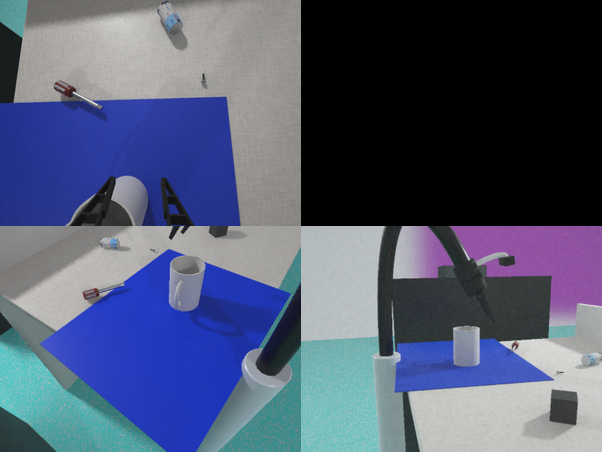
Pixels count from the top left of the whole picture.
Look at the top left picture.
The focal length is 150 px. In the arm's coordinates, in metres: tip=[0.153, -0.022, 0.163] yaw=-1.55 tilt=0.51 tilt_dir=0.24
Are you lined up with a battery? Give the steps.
Battery: at (169, 18)
Where the gripper would land: (151, 162)
Gap right in the image ≈ 0.034 m
Gap up in the image ≈ 0.294 m
Image right, in the arm's axes = (cos(yaw), sin(yaw)) = (cos(-1.55), sin(-1.55)) = (0.021, -1.000)
Image up, in the arm's axes = (-sin(yaw), cos(yaw)) = (1.000, 0.021)
Move = gap right × image right + gap up × image up = 0.034 × (0.021, -1.000) + 0.294 × (1.000, 0.021) = (0.295, -0.028) m
Goal = tip + move = (0.153, -0.022) + (0.295, -0.028) = (0.448, -0.050) m
Distance to move = √(0.295² + (-0.028)²) = 0.296 m
Lined up (within 0.02 m)? 0.296 ≥ 0.02, so no
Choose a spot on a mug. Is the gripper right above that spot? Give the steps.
Mug: at (128, 198)
Where the gripper would land: (151, 162)
Gap right in the image ≈ -0.021 m
Gap up in the image ≈ -0.035 m
Image right, in the arm's axes = (cos(yaw), sin(yaw)) = (cos(-1.55), sin(-1.55)) = (0.021, -1.000)
Image up, in the arm's axes = (-sin(yaw), cos(yaw)) = (1.000, 0.021)
Move = gap right × image right + gap up × image up = -0.021 × (0.021, -1.000) + (-0.035) × (1.000, 0.021) = (-0.035, 0.020) m
Goal = tip + move = (0.153, -0.022) + (-0.035, 0.020) = (0.118, -0.002) m
Distance to move = √((-0.035)² + 0.020²) = 0.040 m
Lined up (within 0.02 m)? 0.040 ≥ 0.02, so no
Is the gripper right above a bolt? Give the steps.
Bolt: at (203, 80)
Where the gripper would land: (151, 162)
Gap right in the image ≈ 0.102 m
Gap up in the image ≈ 0.164 m
Image right, in the arm's axes = (cos(yaw), sin(yaw)) = (cos(-1.55), sin(-1.55)) = (0.021, -1.000)
Image up, in the arm's axes = (-sin(yaw), cos(yaw)) = (1.000, 0.021)
Move = gap right × image right + gap up × image up = 0.102 × (0.021, -1.000) + 0.164 × (1.000, 0.021) = (0.166, -0.099) m
Goal = tip + move = (0.153, -0.022) + (0.166, -0.099) = (0.319, -0.121) m
Distance to move = √(0.166² + (-0.099)²) = 0.193 m
Lined up (within 0.02 m)? 0.193 ≥ 0.02, so no
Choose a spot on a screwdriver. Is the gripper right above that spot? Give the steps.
Screwdriver: at (72, 92)
Where the gripper would land: (151, 162)
Gap right in the image ≈ -0.170 m
Gap up in the image ≈ 0.136 m
Image right, in the arm's axes = (cos(yaw), sin(yaw)) = (cos(-1.55), sin(-1.55)) = (0.021, -1.000)
Image up, in the arm's axes = (-sin(yaw), cos(yaw)) = (1.000, 0.021)
Move = gap right × image right + gap up × image up = -0.170 × (0.021, -1.000) + 0.136 × (1.000, 0.021) = (0.132, 0.173) m
Goal = tip + move = (0.153, -0.022) + (0.132, 0.173) = (0.285, 0.151) m
Distance to move = √(0.132² + 0.173²) = 0.218 m
Lined up (within 0.02 m)? 0.218 ≥ 0.02, so no
